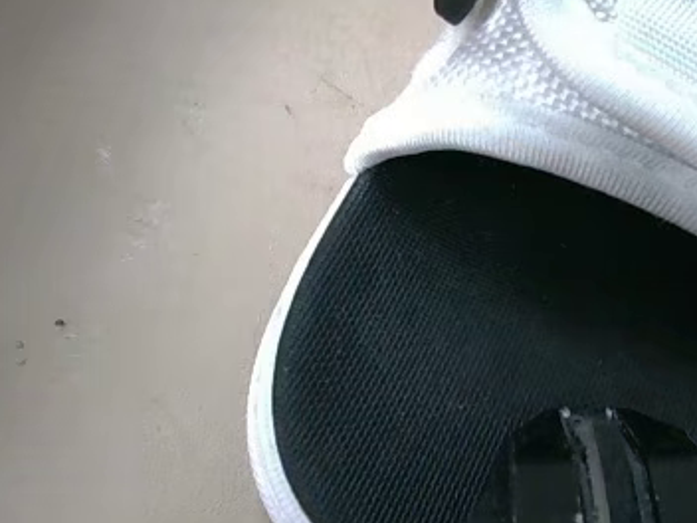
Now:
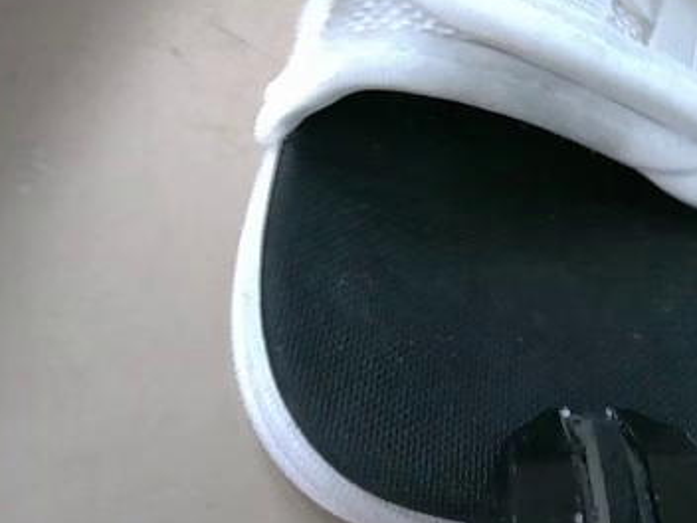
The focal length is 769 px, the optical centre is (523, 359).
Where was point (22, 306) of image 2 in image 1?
[133, 365]
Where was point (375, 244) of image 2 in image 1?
moved
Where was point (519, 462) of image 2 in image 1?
on the gripper
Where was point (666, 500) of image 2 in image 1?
on the gripper
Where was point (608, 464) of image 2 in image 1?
on the gripper
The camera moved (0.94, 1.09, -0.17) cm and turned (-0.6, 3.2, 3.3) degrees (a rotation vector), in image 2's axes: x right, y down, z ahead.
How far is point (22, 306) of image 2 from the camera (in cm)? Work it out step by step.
Match in image 1: (133, 365)
Lens distortion: too large to triangulate
Estimated depth ≈ 10.9 cm
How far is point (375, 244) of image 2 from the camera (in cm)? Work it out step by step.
Match in image 1: it moved, so can't triangulate
Estimated depth ≈ 10.0 cm
